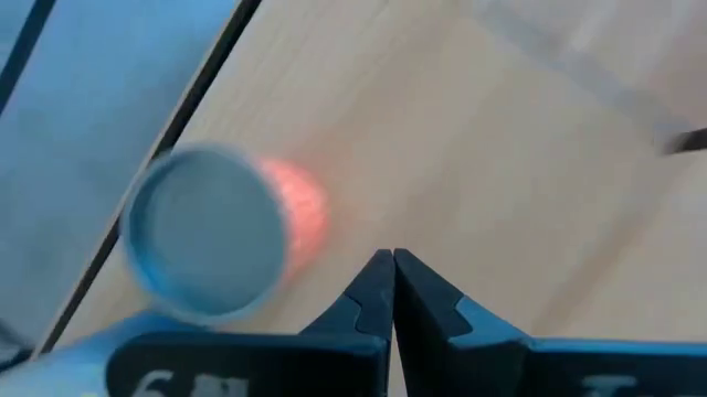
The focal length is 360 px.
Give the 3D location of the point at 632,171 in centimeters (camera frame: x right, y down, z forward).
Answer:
(11.9, -1.3, 15.3)

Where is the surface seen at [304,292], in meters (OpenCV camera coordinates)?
(-0.026, 0.046, 0.179)

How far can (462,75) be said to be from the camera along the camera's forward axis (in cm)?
16.2

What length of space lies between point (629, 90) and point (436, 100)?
81mm

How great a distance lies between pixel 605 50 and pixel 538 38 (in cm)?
6.5

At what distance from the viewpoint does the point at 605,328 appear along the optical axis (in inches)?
7.74

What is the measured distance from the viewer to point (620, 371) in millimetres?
35

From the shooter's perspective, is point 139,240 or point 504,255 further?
point 504,255

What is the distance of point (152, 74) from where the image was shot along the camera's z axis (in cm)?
74.1

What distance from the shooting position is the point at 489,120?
0.16 metres

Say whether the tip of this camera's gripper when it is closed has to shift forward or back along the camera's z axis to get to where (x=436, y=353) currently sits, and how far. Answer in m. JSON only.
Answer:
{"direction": "back", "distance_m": 0.045}

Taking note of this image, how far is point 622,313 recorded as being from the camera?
19.6 cm

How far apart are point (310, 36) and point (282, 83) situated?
2.6cm

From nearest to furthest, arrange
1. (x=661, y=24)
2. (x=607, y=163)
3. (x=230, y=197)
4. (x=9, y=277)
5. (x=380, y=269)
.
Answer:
(x=380, y=269) → (x=230, y=197) → (x=607, y=163) → (x=661, y=24) → (x=9, y=277)

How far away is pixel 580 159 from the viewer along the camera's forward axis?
156 millimetres

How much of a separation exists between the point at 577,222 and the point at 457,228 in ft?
0.17

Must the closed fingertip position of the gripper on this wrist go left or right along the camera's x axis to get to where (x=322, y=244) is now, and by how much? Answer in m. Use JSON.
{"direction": "left", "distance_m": 0.027}

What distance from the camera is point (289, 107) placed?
6.91 inches

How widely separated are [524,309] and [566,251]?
32mm

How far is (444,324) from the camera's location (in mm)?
62

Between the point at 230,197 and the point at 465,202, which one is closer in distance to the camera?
the point at 230,197

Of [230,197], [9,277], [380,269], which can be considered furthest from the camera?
[9,277]

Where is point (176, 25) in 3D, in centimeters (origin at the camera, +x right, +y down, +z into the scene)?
(-36.6, -35.8, 72.0)

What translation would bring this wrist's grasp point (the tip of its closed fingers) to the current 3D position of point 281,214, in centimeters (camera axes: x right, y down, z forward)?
(-3.6, -1.5, 1.2)

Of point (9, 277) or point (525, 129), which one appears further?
point (9, 277)

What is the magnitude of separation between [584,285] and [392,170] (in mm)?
130

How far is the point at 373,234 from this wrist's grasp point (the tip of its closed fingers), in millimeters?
63
